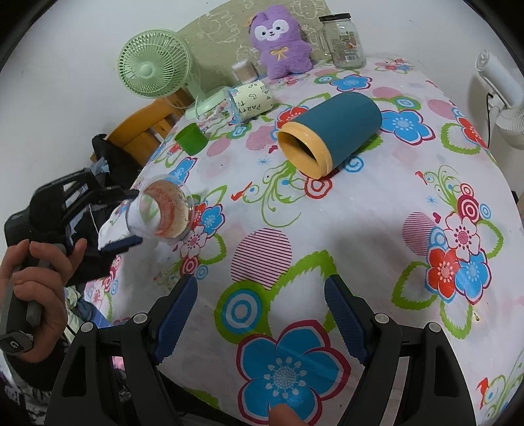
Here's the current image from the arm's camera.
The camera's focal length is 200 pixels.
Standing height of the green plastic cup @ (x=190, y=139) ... 0.043 m
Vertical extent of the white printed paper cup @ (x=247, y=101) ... 0.061 m
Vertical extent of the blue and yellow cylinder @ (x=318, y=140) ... 0.057 m
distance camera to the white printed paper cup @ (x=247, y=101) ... 0.288 m
